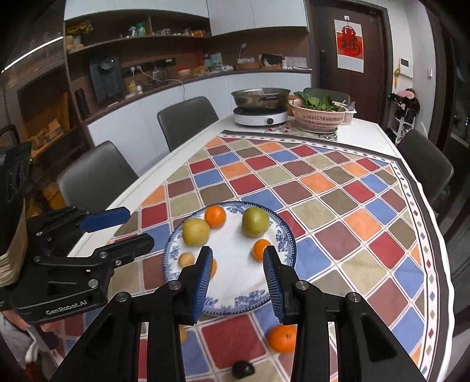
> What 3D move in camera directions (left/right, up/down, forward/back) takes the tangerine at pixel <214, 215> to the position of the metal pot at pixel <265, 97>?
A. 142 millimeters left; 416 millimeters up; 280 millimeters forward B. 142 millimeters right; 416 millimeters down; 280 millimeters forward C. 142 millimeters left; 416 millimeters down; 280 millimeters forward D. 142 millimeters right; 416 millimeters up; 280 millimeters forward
D.
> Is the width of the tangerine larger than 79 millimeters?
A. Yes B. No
B.
